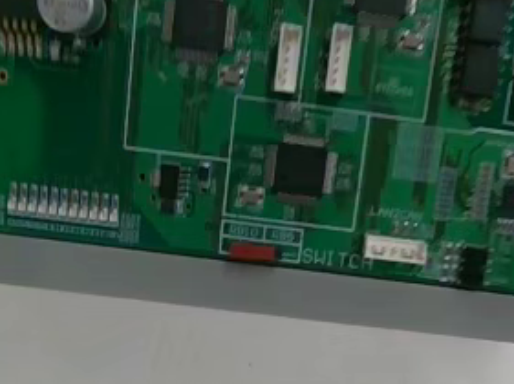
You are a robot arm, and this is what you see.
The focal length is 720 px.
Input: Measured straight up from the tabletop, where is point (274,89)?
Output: Its height is 0.120 meters.
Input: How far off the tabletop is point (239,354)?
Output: Its height is 0.000 meters.
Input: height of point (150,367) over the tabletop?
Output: Its height is 0.000 meters.
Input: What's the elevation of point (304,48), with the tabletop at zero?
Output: Its height is 0.119 meters.
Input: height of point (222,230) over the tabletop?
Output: It's 0.118 meters up.
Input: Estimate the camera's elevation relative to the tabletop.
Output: It's 0.263 meters up.
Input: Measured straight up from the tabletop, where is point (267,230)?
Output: It's 0.118 meters up.
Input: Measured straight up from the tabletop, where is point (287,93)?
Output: It's 0.120 meters up.
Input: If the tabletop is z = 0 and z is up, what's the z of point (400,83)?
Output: Its height is 0.119 meters.
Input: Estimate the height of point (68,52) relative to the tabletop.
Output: Its height is 0.117 meters.
